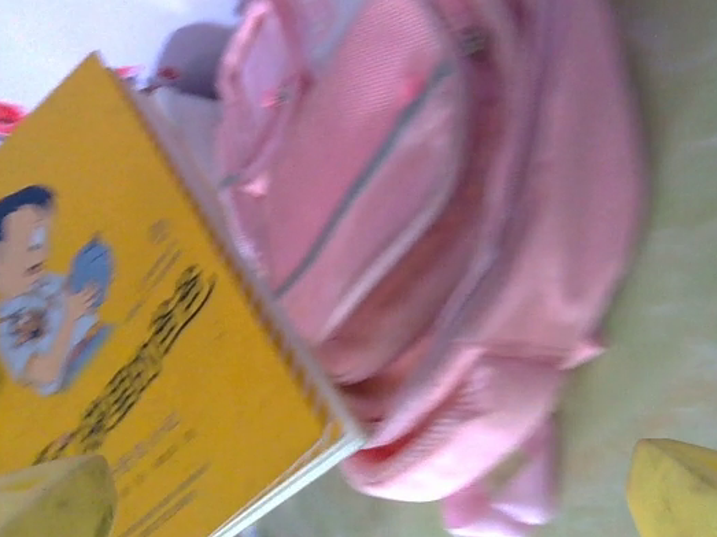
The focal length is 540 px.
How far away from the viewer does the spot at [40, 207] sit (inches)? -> 9.2 inches
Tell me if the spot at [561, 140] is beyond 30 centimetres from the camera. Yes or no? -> No
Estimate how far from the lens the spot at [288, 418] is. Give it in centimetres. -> 16.7 centimetres
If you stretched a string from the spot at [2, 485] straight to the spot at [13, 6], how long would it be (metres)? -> 0.567 metres
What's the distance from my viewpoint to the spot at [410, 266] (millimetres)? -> 258 millimetres
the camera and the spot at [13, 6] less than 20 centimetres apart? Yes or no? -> No
